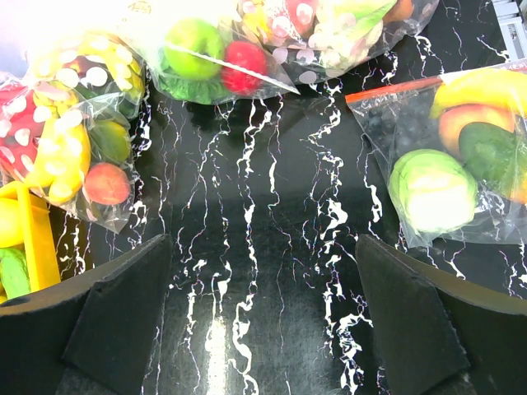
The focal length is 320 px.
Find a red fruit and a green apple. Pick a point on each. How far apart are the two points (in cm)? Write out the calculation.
Red fruit: at (107, 184), depth ≈ 48.8 cm
Green apple: at (194, 34), depth ≈ 41.2 cm
Offset across the image ≈ 24.1 cm
Depth offset = 48.8 - 41.2 = 7.6 cm
Total distance = sqrt(offset across the image^2 + depth offset^2) = sqrt(24.1^2 + 7.6^2) = 25.3 cm
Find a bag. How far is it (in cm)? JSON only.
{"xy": [447, 133], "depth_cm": 38.0}
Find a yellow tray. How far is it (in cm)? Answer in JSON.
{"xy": [39, 246], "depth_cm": 49.1}
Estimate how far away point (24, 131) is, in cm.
42.9
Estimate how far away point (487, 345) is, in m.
0.062
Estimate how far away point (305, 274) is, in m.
0.430
